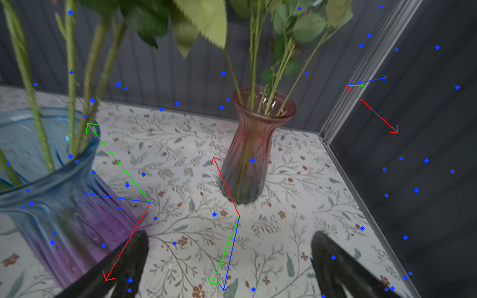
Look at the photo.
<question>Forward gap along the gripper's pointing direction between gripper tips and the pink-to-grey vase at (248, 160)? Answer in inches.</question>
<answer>7.5 inches</answer>
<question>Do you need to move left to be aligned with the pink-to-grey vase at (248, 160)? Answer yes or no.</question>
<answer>no</answer>
